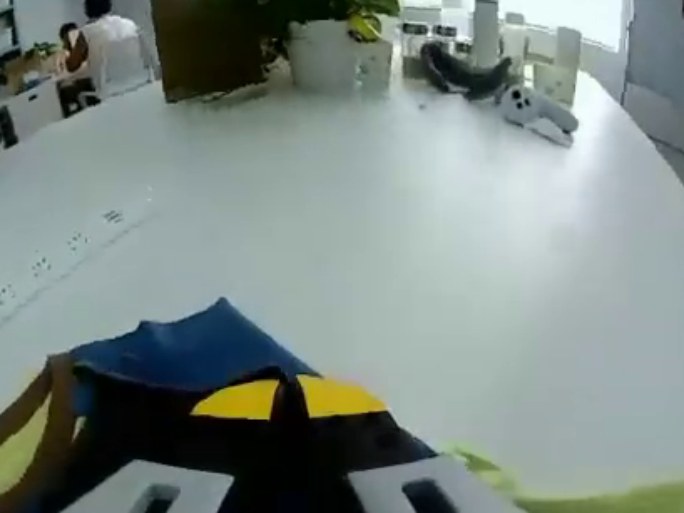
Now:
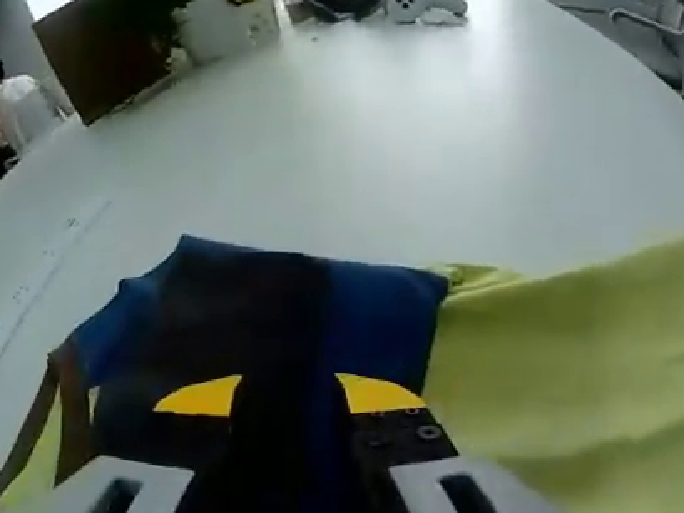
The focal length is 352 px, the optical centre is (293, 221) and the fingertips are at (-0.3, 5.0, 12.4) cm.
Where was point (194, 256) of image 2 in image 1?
[221, 325]
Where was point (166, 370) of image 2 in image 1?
[160, 427]
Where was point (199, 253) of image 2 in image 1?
[228, 324]
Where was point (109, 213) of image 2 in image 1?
[155, 222]
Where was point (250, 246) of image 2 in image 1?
[276, 335]
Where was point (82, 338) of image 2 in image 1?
[85, 359]
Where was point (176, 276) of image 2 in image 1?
[194, 338]
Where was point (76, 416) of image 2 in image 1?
[58, 434]
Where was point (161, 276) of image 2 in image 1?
[180, 331]
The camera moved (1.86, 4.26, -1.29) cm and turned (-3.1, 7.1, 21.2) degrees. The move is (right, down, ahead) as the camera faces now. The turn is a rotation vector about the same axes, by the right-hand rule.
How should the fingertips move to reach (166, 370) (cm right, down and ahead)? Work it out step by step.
Same point in image 1: (160, 427)
Lens distortion: too large to triangulate
Depth ≈ 13.5 cm
Right of the camera ≈ -5.5 cm
Down from the camera ≈ 6.4 cm
From the fingertips = (right, down, depth) − fingertips = (-5.5, 6.4, 13.5) − (-0.3, 5.0, 12.4) = (-5.2, 1.4, 1.1) cm
Between the fingers? no
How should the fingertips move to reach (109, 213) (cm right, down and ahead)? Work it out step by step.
Same point in image 1: (155, 222)
Lens distortion: too large to triangulate
Depth ≈ 28.0 cm
Right of the camera ≈ -16.2 cm
Down from the camera ≈ -0.7 cm
From the fingertips = (right, down, depth) − fingertips = (-16.2, -0.7, 28.0) − (-0.3, 5.0, 12.4) = (-15.9, -5.7, 15.6) cm
Between the fingers? no
